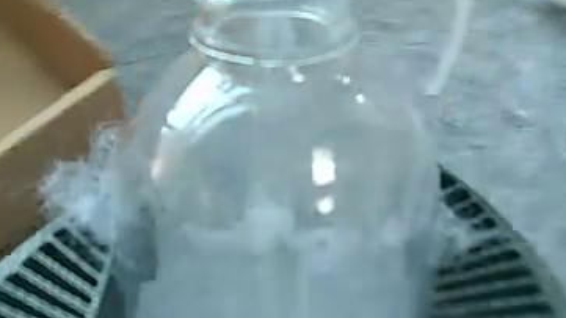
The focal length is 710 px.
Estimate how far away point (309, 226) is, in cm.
10.0
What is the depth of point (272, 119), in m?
0.10
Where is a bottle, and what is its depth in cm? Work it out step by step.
Pixel: (278, 169)
Edges: (122, 191), (437, 184)
Size in the image = sqrt((437 - 122)**2 + (191 - 184)**2) = 315 px
Actual size ~ 4.8 cm
Depth = focal length * actual size / size in the image = 710 * 4.8 / 315 = 10.8 cm
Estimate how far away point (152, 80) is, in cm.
27.7
